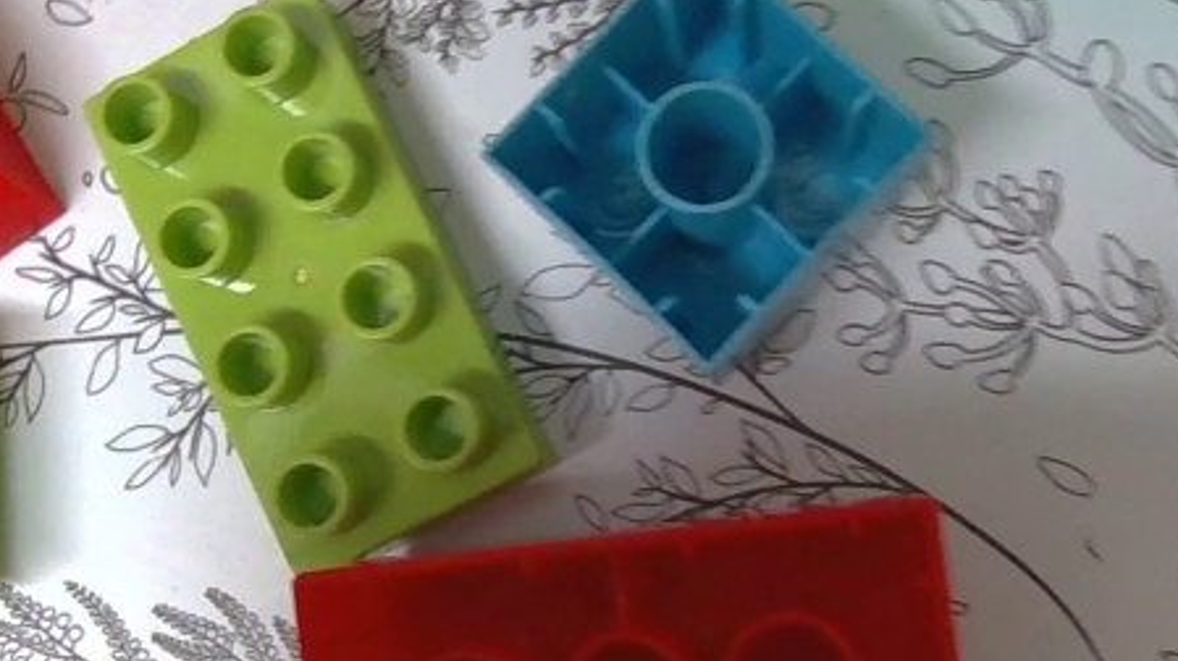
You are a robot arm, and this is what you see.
**To push the small blue brick at <709, 145> toward the green brick at <376, 413>, should I put my hand on the left or right side of the small blue brick at <709, 145>, as seen from the camera?
[A] left
[B] right**
B

**Suppose an object were set at the exact midpoint of the green brick at <376, 413> and the small blue brick at <709, 145>. Would it show up left of the green brick at <376, 413> in the image?
[A] no
[B] yes**
A

**If y increases upward from the bottom of the image, is the y of the green brick at <376, 413> minus the y of the small blue brick at <709, 145> positive or negative?
[A] positive
[B] negative**
B

**If the gripper ignored the item closer to the image's top edge, which of the green brick at <376, 413> or the small blue brick at <709, 145> would it pick?
[A] the small blue brick
[B] the green brick**
B

